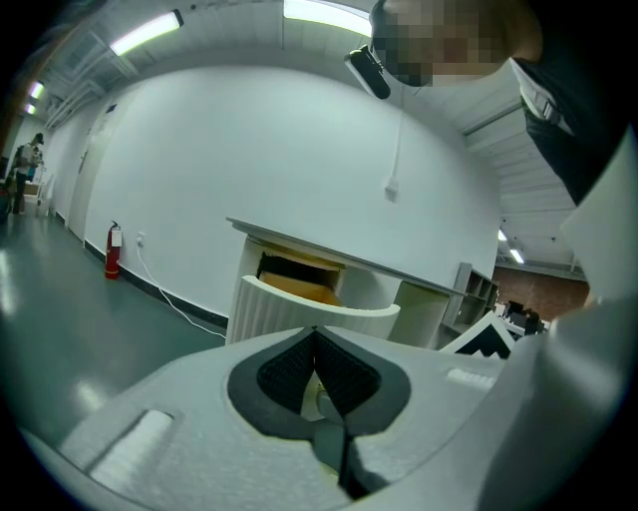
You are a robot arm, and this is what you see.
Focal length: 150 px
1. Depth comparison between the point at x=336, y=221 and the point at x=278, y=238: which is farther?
The point at x=336, y=221
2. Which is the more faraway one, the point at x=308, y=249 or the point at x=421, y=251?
The point at x=421, y=251
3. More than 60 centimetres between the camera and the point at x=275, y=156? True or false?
True
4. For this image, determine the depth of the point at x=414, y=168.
~101.1 centimetres
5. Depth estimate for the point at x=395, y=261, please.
~104.3 centimetres
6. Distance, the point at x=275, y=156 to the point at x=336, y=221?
~59.3 centimetres
